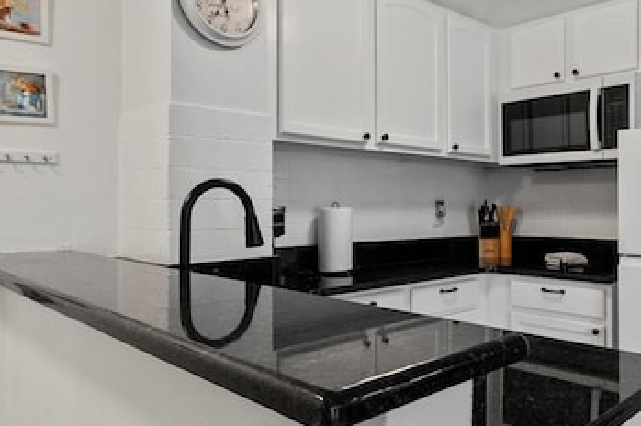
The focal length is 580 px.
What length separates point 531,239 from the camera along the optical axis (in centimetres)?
340

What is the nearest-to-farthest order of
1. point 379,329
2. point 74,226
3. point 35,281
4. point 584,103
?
point 379,329 < point 35,281 < point 74,226 < point 584,103

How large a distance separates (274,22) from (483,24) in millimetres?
1416

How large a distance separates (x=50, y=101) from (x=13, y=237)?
1.53ft

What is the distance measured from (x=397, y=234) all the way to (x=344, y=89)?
1.01 metres

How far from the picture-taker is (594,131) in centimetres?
270

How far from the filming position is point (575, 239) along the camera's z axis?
3159 mm

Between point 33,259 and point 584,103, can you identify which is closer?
point 33,259

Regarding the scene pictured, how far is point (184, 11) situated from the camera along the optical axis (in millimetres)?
2037

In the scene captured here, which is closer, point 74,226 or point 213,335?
point 213,335

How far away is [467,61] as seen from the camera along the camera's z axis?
3111 mm

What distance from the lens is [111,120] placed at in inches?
89.7

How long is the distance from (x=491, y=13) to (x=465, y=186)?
3.50ft

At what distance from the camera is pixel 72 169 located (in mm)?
2201

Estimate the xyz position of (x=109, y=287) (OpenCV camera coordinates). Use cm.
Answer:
(-38, 14, 118)

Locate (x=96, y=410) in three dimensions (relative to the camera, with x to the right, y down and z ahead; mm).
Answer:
(-462, 419, 1342)

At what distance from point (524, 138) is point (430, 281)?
1018 millimetres

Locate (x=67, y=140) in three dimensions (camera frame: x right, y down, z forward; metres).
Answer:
(-0.85, -0.25, 2.20)

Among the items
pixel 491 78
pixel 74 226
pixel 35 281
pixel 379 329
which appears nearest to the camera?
pixel 379 329

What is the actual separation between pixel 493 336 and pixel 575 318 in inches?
87.9

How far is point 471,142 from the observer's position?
3128mm

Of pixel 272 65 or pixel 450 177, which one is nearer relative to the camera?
pixel 272 65

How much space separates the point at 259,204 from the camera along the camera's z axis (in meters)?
2.22
